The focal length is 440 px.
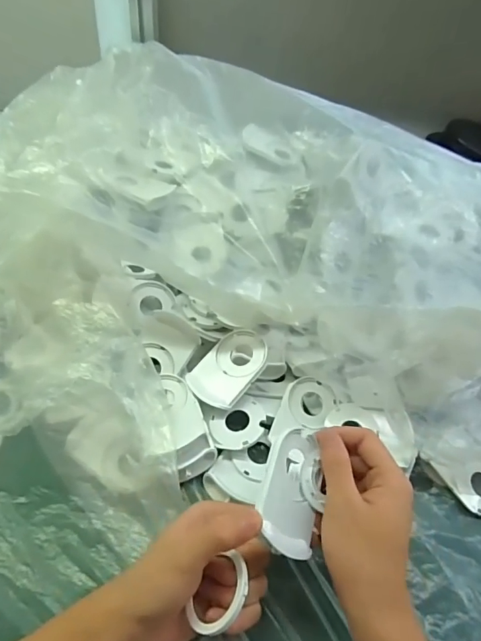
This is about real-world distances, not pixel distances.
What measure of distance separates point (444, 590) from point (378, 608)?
0.404 ft

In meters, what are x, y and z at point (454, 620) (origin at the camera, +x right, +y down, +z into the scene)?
(0.165, 0.231, 0.340)

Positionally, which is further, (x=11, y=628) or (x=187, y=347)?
(x=187, y=347)

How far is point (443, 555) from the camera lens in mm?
371

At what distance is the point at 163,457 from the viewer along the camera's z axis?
14.52 inches

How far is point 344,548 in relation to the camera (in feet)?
0.933

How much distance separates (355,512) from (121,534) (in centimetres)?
19.0

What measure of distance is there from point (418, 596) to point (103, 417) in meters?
0.304

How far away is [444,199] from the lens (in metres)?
0.458

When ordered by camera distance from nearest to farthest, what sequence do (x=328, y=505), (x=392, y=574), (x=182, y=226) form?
1. (x=392, y=574)
2. (x=328, y=505)
3. (x=182, y=226)

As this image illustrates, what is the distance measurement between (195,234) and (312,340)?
178 millimetres

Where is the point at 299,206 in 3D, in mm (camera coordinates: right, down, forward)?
(65, -126, 490)

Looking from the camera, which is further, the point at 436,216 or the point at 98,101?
the point at 98,101

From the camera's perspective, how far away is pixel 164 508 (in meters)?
0.361

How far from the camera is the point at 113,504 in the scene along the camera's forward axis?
0.370 m

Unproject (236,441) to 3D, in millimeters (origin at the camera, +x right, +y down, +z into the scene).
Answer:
(-4, 111, 406)

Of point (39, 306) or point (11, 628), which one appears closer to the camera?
point (11, 628)

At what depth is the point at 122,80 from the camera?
0.567 m

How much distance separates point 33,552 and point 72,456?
0.256 feet

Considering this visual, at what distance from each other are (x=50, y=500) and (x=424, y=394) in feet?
1.162

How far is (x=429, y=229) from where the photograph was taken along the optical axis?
475 millimetres

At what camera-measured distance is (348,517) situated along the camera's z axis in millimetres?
292

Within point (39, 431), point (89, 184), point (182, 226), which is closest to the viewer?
point (39, 431)
